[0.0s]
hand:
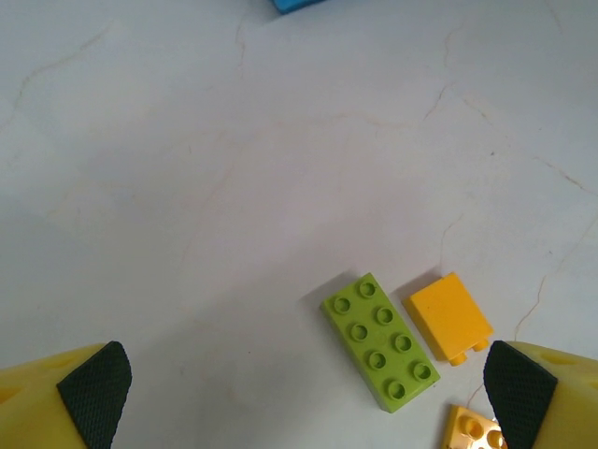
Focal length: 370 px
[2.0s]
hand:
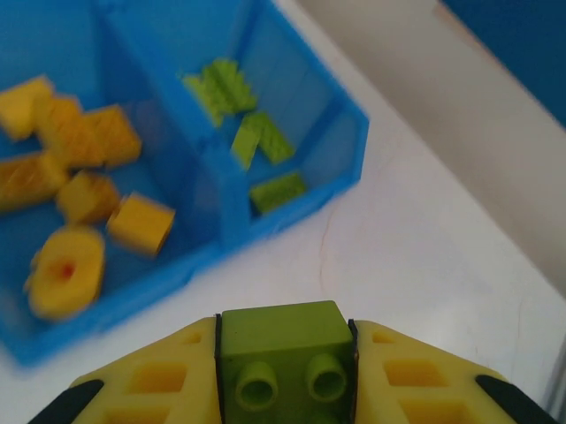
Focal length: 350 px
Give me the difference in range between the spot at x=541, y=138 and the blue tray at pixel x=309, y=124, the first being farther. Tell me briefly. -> About 9.3 cm.
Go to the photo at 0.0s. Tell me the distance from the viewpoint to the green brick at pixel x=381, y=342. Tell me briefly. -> The camera is 18.7 cm from the green brick at pixel x=381, y=342.
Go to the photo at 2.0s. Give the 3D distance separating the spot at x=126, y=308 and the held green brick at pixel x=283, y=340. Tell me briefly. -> roughly 18.5 cm
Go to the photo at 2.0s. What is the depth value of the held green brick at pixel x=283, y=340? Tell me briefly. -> 8.0 cm from the camera.
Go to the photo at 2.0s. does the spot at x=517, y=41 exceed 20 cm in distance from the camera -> Yes.
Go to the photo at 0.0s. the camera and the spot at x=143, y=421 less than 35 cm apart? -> Yes.
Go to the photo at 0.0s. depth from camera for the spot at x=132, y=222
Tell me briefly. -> The camera is 22.5 cm from the spot at x=132, y=222.
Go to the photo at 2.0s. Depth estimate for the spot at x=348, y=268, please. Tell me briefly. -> Around 37.0 cm.
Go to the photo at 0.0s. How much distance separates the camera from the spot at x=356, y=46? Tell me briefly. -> 28.9 cm, roughly.
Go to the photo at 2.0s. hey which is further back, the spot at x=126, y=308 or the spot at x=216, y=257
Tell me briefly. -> The more distant is the spot at x=216, y=257.
